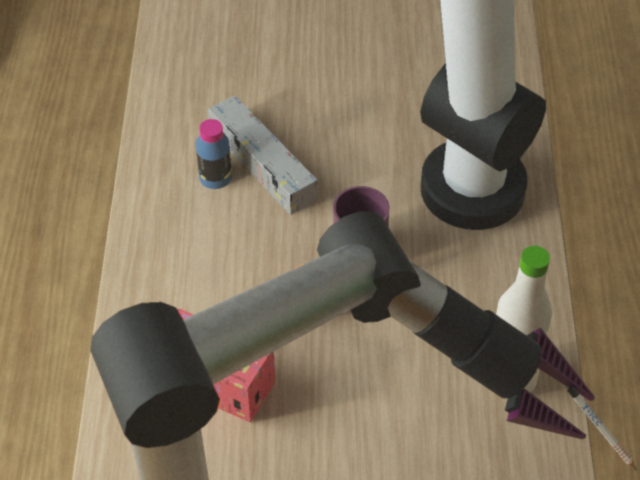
- camera range to the box located at (265, 156) (m): 1.75
- farther item, the bottle located at (213, 155) vs the pencil located at (601, 426): bottle
- Euclidean the bottle located at (213, 155)–the box located at (265, 156) (m): 0.07
- the spot at pixel (494, 48) range from camera (m): 1.49
- measured distance the spot at pixel (488, 23) to the pencil located at (601, 426) (m): 0.45
- the spot at pixel (488, 23)/the spot at pixel (293, 211) farther from lens: spot at pixel (293, 211)
- the spot at pixel (428, 97) camera depth (m): 1.63
- the spot at pixel (194, 205) distance from lens (m): 1.75
